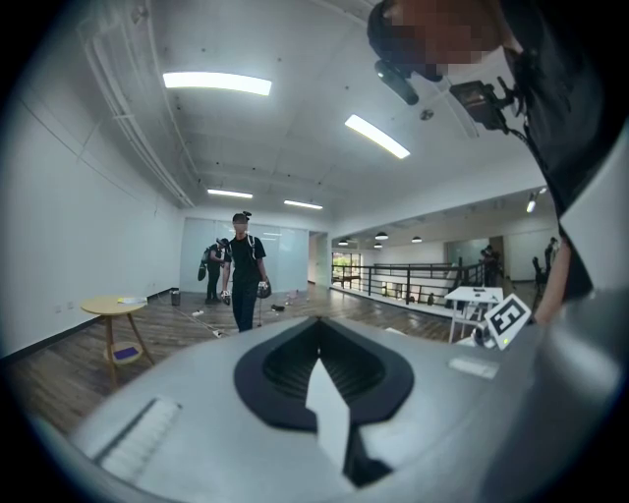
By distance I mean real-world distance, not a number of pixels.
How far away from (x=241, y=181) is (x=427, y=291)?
5.754 meters

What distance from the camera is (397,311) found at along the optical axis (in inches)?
108.83

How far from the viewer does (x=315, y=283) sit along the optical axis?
5.970 metres

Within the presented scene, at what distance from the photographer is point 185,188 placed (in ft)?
10.449

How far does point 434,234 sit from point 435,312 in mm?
2494

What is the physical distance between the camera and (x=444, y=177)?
2169 millimetres

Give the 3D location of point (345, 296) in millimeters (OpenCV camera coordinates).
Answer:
(902, 1461, 4280)

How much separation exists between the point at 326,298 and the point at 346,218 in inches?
104.65

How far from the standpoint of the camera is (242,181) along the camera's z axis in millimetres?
3931

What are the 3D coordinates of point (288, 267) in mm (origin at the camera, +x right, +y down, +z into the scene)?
(-886, 669, 4836)

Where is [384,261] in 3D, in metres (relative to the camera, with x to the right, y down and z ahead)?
(2.304, 0.477, 4.662)

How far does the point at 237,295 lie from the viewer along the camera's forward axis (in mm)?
1579

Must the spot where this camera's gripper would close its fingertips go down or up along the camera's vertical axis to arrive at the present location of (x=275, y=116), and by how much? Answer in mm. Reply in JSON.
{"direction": "up", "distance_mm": 2330}

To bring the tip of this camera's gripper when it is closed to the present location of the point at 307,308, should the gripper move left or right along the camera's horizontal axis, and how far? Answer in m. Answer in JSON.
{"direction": "left", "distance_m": 0.188}

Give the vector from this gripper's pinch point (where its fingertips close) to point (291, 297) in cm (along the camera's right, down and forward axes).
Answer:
(-66.8, 132.5, 385.8)

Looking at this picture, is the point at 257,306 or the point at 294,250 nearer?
the point at 257,306

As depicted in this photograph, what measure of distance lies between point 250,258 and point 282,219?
3.516 metres

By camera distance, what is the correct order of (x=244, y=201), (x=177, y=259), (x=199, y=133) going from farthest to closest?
(x=244, y=201) > (x=177, y=259) > (x=199, y=133)

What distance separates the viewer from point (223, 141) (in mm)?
2455

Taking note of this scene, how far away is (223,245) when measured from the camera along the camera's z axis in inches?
118.06

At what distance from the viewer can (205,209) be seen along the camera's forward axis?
3.839 metres

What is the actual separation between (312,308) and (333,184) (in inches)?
142.27

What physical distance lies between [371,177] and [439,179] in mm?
1983

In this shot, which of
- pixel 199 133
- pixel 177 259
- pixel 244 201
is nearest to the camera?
pixel 199 133

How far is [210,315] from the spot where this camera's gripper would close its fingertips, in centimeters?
303.0

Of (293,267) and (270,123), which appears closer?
(270,123)
